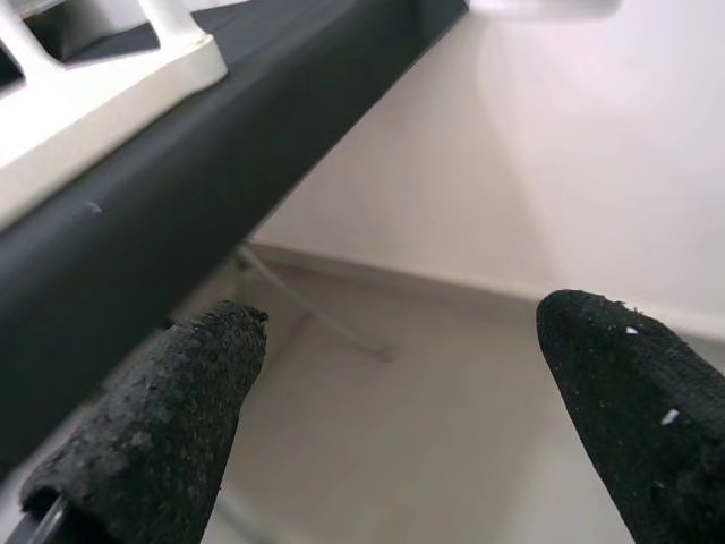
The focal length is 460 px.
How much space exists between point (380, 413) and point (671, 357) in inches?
31.15

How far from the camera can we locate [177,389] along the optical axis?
0.065 metres

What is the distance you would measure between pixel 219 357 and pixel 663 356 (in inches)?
2.75

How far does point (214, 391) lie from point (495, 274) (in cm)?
81.1

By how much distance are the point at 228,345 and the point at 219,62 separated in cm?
34.7

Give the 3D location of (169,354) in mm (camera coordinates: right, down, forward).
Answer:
(-30, 13, 71)

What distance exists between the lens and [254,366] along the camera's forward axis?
92 mm

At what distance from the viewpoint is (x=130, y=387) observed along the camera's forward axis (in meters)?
0.064

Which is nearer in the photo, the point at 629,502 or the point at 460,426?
the point at 629,502

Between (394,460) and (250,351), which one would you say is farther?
(394,460)

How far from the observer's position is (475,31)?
0.548 m

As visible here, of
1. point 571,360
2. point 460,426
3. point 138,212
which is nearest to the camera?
point 571,360

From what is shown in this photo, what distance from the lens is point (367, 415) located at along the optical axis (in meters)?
0.823

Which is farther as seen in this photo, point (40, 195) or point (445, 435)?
point (445, 435)

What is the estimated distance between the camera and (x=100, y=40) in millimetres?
842

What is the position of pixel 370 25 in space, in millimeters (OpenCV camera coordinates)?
(4, -212, 399)

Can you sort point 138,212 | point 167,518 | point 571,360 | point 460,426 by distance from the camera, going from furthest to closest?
point 460,426
point 138,212
point 571,360
point 167,518

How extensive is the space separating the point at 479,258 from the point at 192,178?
2.065 feet

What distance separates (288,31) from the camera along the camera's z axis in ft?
1.304

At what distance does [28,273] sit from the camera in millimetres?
237

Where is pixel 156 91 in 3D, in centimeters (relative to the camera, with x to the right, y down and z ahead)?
(-15.6, -13.2, 34.0)

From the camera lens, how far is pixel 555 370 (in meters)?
0.094

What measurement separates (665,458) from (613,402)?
0.040 feet
